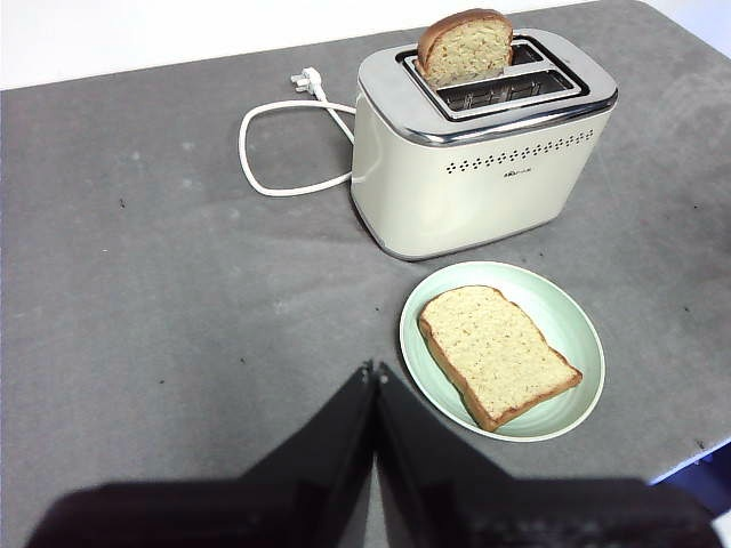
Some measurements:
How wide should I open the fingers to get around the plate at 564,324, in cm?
19.5 cm.
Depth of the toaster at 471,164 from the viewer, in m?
0.477 m.
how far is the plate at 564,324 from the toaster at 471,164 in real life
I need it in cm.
18.7 cm.
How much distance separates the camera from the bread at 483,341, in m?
0.496 m.
